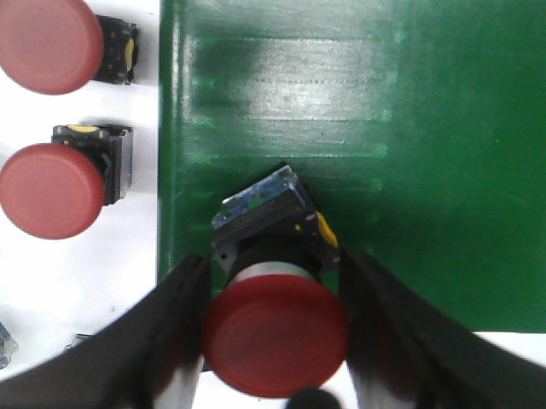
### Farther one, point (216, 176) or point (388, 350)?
point (216, 176)

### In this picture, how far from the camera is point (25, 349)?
about 0.262 m

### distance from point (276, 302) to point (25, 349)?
about 0.240 m

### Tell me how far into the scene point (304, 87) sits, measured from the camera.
about 0.167 m

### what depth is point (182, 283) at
about 0.092 m

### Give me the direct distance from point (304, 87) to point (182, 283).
about 0.101 m

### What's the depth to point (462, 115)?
about 0.175 m

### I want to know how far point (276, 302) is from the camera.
about 0.093 m

